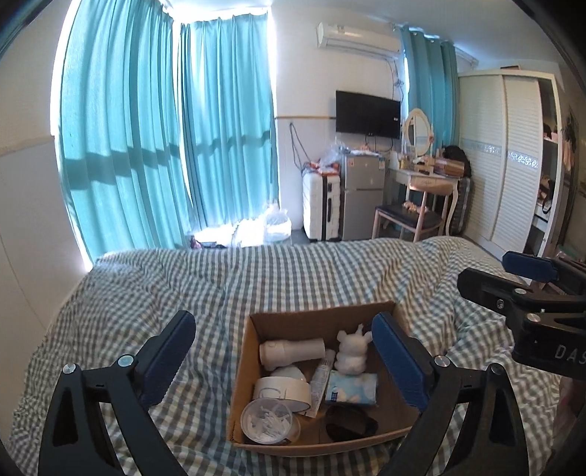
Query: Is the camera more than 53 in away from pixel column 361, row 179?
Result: Yes
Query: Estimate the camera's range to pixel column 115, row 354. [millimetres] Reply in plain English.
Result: The range from the camera to pixel column 115, row 354 is 252 mm.
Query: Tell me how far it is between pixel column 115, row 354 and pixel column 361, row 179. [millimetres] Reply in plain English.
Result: Between pixel column 115, row 354 and pixel column 361, row 179, the distance is 2010 mm.
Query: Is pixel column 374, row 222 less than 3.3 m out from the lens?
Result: Yes
